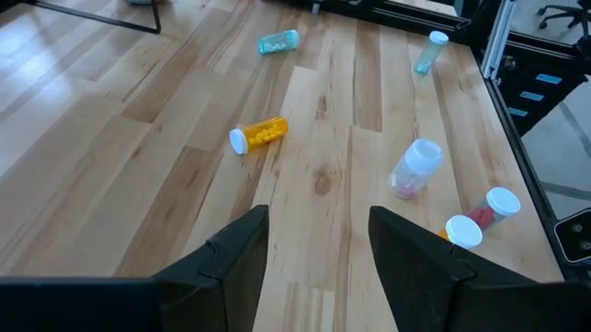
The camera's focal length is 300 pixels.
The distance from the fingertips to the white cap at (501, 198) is 23.1 cm.
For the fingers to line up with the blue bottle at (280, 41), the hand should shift 3.8 cm left.
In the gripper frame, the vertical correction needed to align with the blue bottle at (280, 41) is 8.1 cm up.
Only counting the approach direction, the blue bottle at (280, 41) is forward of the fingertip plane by 39.4 cm.
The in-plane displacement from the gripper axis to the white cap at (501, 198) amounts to 17.1 cm right and 6.0 cm down.
